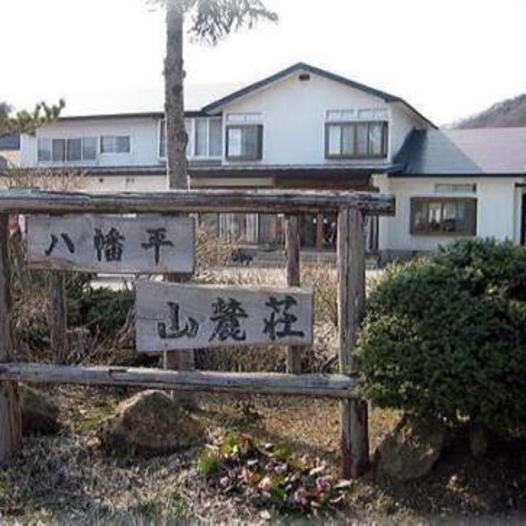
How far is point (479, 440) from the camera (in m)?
4.121
